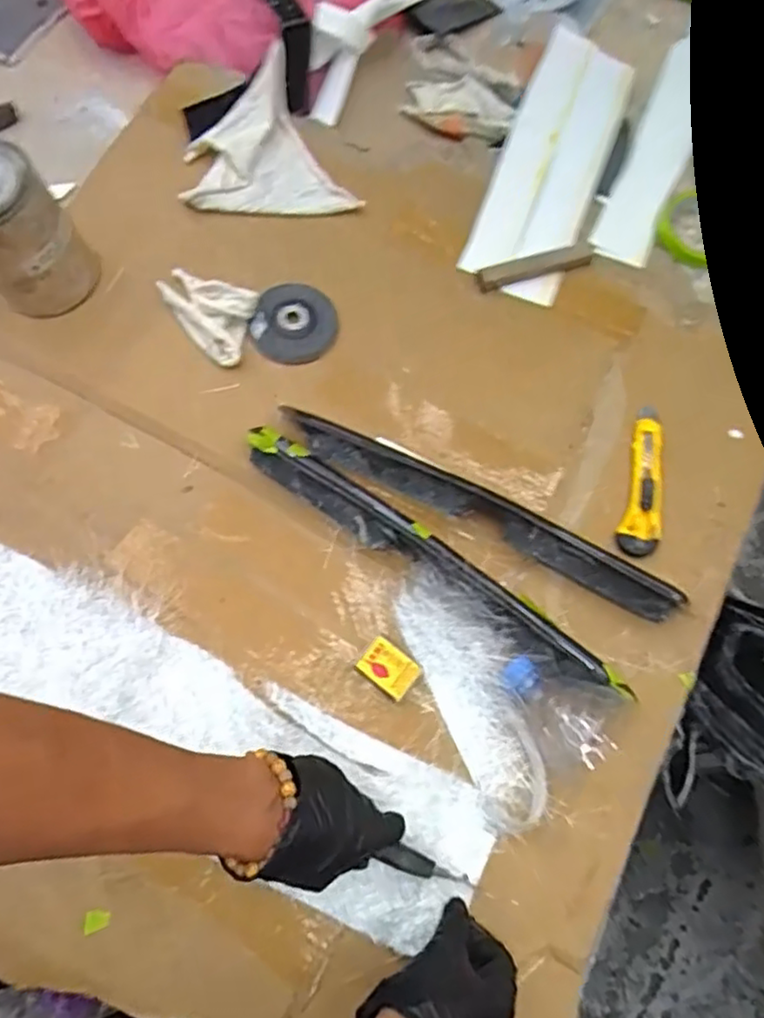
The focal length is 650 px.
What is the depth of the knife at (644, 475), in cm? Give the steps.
Edges: (655, 411), (629, 556)
Actual size parallel to the image plane ≈ 14.5 cm
Size in pixels = √((655 - 629)² + (556 - 411)²) = 147 px
Depth = focal length × actual size / size in pixels = 650 × 14.5 / 147 = 64.1 cm
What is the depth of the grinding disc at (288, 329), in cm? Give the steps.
Edges: (248, 324), (339, 324)
Actual size parallel to the image plane ≈ 9.6 cm
Size in pixels = 339 - 248 = 91 px
Depth = focal length × actual size / size in pixels = 650 × 9.6 / 91 = 68.6 cm
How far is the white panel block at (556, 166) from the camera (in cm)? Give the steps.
Edges: (598, 47), (503, 291)
Actual size parallel to the image plane ≈ 31.0 cm
Size in pixels = √((598 - 503)² + (291 - 47)²) = 262 px
Depth = focal length × actual size / size in pixels = 650 × 31.0 / 262 = 76.9 cm
